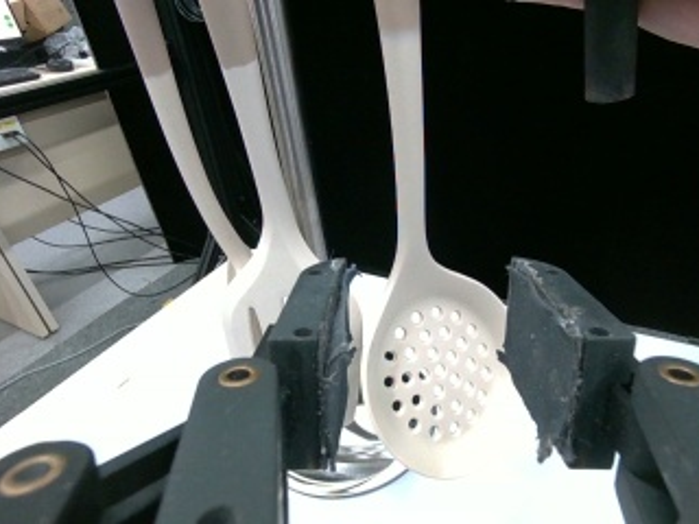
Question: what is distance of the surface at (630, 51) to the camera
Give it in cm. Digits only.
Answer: 21.2

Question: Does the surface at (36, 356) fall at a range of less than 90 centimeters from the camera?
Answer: no

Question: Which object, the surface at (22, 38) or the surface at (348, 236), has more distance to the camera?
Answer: surface at (22, 38)

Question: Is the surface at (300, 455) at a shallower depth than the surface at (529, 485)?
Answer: yes

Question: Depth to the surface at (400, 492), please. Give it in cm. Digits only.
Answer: 32.6

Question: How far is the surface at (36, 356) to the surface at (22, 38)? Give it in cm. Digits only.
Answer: 105.2

